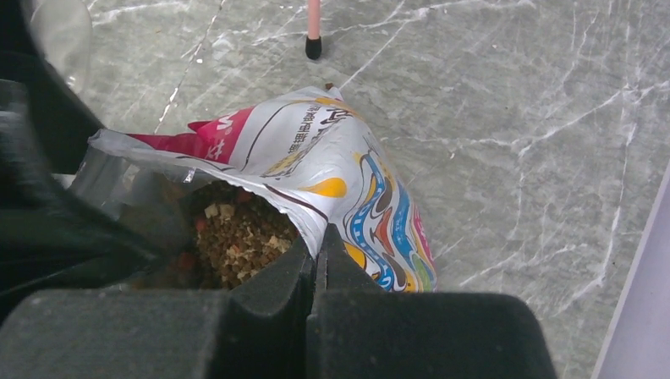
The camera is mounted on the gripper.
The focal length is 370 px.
Relative to pixel [222, 338], pixel [365, 14] is further back by 42.0 centimetres.
The distance from the camera to pixel [583, 57] is 46.7 centimetres.
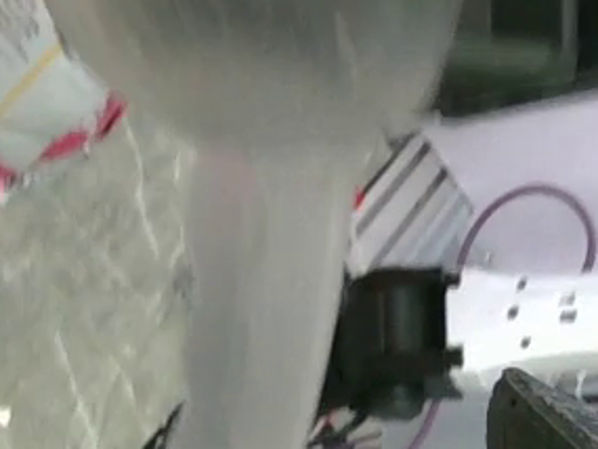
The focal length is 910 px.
The distance from the camera to pixel [414, 259] is 77.2 centimetres.
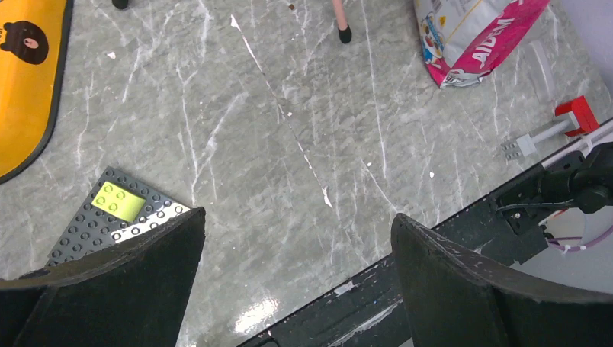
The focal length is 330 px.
The distance from the camera to pixel [270, 252] is 45.9 centimetres.
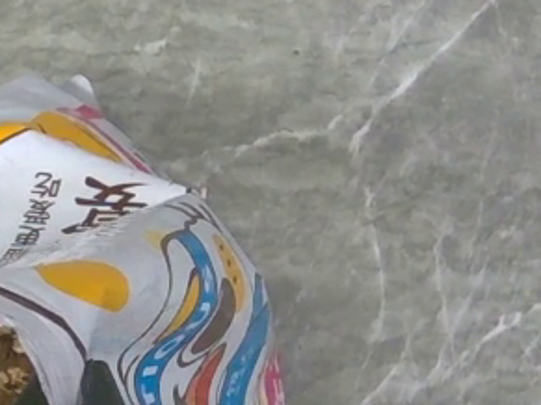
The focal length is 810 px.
The distance from the camera to pixel [296, 333] is 44.5 centimetres.
